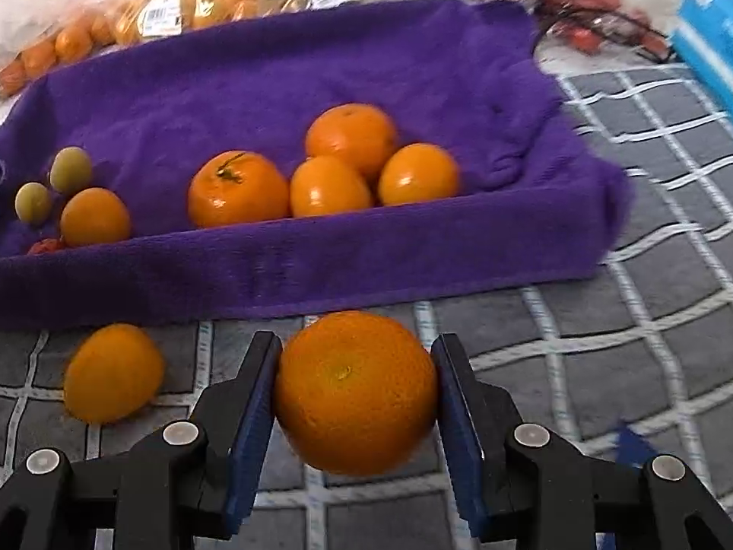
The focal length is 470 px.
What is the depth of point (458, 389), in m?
0.09
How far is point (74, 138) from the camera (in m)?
0.28
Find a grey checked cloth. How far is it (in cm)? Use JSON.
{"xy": [709, 345], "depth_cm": 13.3}
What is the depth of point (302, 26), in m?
0.30
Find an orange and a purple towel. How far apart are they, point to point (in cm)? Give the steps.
Orange: pixel (353, 393), depth ≈ 9.3 cm
Purple towel: pixel (539, 208), depth ≈ 15.8 cm
Gap in the image plane ≈ 7.8 cm
Depth gap = 15.8 - 9.3 = 6.5 cm
Distance = sqrt(gap in the image plane^2 + depth gap^2) = sqrt(7.8^2 + 6.5^2) = 10.2 cm
